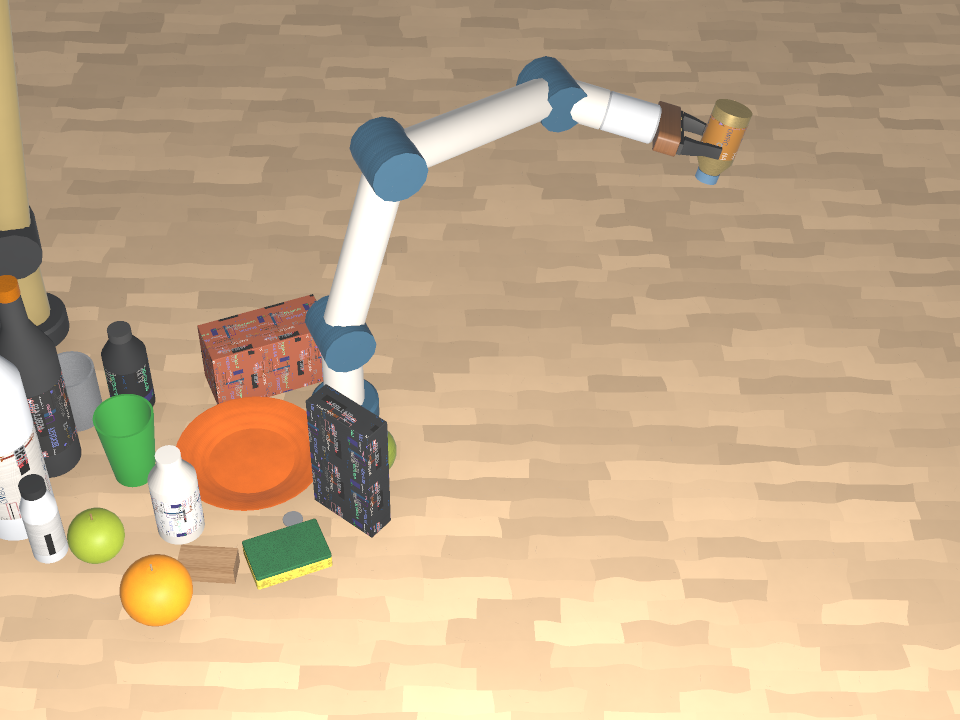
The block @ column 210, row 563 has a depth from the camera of 1.84 m.
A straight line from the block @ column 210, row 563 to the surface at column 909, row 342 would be 1.01 m long.
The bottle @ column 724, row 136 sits 1.96 m from the camera.
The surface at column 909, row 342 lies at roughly 2.16 m from the camera.
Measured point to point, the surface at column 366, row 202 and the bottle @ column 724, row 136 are 0.49 m apart.
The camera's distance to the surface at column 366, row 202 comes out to 1.79 m.
